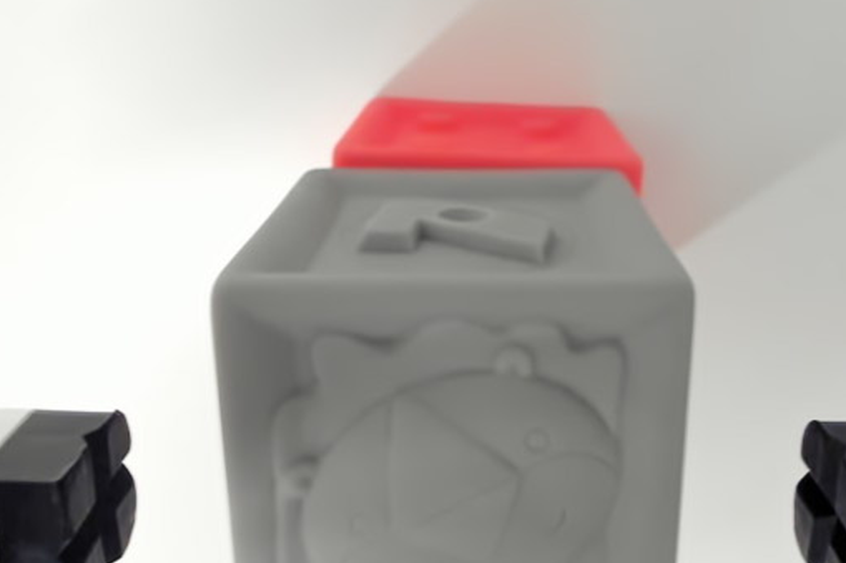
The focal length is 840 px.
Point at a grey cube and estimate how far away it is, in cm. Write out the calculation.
Position in the image: (454, 351)
Edges: (220, 391), (687, 391)
Size in the image = 687 − 220 = 467 px
Real size ≈ 5.4 cm
Depth = focal length × real size / size in the image = 840 × 5.4 / 467 = 9.7 cm
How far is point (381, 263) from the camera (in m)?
0.103
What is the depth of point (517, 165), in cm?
14.9
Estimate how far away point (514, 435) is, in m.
0.099
